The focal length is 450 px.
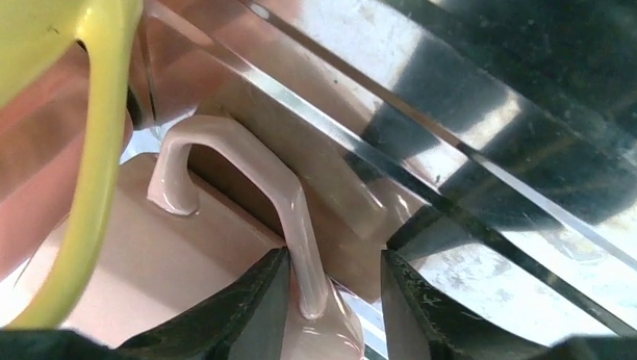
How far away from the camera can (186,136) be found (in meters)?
0.134

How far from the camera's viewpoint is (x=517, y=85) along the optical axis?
8.1cm

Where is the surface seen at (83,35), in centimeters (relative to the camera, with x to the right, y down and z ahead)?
(-4.8, -2.9, 9.5)

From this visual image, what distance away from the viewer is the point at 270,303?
0.108 m

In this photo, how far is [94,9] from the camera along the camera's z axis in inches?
3.75

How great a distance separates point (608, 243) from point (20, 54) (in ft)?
0.410

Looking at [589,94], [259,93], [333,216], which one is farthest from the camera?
[333,216]

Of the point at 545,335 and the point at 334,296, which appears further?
the point at 334,296

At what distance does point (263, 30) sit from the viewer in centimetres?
11.0

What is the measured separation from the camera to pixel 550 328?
0.412 ft

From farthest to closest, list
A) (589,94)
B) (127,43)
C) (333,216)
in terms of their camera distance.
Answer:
(333,216)
(127,43)
(589,94)

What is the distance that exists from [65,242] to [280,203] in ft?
0.201

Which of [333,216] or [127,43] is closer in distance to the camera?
[127,43]

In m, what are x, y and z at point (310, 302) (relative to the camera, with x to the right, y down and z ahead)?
(-0.002, 0.041, 0.148)

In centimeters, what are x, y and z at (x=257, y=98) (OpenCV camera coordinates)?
(-1.7, -2.3, 13.0)

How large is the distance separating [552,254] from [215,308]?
3.12 inches

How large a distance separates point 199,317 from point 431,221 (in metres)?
0.067

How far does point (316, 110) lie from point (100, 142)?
52 millimetres

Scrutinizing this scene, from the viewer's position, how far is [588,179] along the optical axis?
85mm

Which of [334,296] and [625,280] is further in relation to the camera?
[334,296]

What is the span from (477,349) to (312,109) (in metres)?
0.074

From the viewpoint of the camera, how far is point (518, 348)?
0.066 metres

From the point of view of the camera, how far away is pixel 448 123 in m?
0.096
